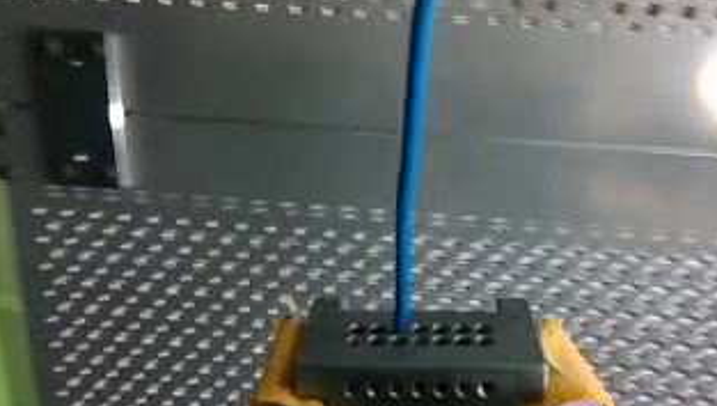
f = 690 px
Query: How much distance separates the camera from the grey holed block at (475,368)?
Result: Approx. 10.5cm
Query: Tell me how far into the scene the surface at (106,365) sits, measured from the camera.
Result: Approx. 51.4cm
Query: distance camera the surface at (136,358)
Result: Approx. 50.9cm
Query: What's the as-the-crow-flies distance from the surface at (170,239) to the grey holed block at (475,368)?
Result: Approx. 40.4cm
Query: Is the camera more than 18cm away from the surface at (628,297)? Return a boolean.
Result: True
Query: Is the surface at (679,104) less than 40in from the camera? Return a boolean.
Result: True
